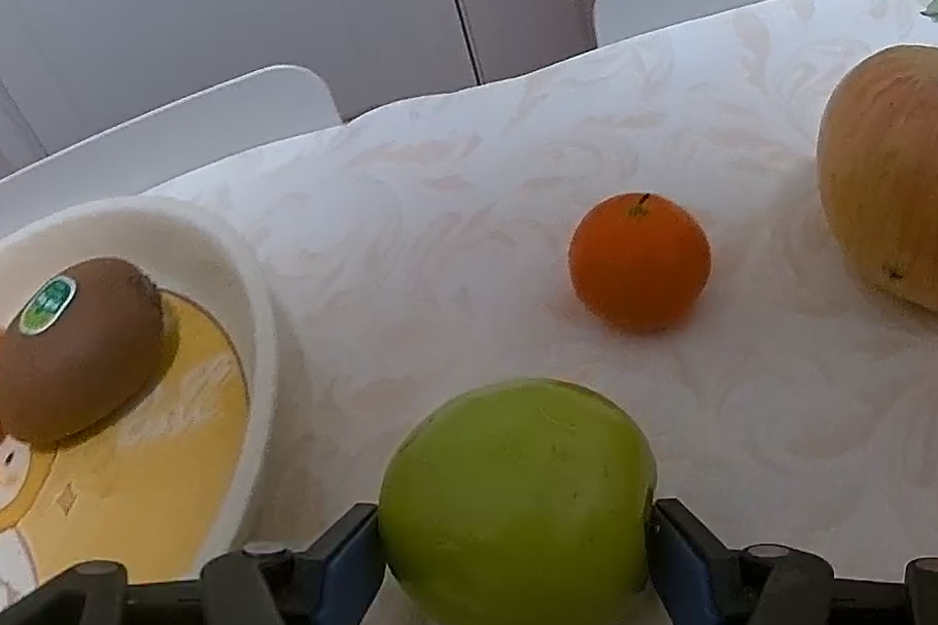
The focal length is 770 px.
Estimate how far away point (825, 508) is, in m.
0.16
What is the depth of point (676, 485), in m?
0.17
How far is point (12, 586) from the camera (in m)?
0.18
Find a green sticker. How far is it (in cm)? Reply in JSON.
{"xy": [43, 309], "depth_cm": 19.3}
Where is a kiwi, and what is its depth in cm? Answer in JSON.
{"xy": [83, 346], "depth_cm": 19.2}
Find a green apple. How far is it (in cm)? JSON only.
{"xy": [518, 499], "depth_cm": 12.5}
